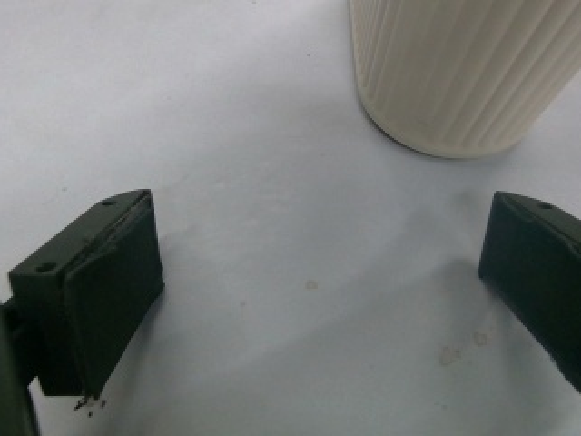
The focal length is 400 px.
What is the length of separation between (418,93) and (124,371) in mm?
101

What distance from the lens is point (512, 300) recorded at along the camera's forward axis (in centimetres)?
8.4

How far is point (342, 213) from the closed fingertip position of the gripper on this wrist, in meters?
0.005

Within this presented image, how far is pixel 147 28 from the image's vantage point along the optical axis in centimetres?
14.3

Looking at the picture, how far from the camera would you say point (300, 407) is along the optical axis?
0.299ft

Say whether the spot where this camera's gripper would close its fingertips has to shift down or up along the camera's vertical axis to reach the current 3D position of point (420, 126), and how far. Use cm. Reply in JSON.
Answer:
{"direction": "up", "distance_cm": 2.8}

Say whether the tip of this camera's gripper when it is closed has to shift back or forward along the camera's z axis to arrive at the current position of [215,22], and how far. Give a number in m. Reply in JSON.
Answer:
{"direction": "forward", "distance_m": 0.033}

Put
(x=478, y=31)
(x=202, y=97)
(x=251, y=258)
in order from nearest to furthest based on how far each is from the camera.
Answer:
1. (x=478, y=31)
2. (x=251, y=258)
3. (x=202, y=97)

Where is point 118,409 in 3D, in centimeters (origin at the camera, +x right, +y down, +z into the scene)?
(-4.0, 4.4, 9.1)

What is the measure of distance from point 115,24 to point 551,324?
0.16 m

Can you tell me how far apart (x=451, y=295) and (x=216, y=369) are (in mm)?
62

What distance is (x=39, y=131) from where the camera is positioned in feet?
0.41

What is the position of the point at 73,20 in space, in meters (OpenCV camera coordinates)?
(-0.079, -0.072, 0.144)

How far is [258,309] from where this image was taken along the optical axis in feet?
0.33

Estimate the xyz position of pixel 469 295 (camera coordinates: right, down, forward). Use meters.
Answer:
(0.047, 0.020, 0.102)

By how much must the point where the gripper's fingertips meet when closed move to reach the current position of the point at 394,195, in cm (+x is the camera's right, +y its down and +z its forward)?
(1.9, -0.9, 0.3)

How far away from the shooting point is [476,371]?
3.71 inches

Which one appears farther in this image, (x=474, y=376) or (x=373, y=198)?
(x=373, y=198)

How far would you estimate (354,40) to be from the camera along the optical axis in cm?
13.4

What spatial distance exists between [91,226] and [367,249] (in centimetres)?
6.7

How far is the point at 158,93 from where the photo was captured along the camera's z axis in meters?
0.13

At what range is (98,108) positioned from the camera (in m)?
0.13

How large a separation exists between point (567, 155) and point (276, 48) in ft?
0.33

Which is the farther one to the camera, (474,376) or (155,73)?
(155,73)

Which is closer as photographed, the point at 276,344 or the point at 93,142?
the point at 276,344

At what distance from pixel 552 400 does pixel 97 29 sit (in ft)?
0.59

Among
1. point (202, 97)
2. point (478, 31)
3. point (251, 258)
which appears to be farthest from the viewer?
point (202, 97)
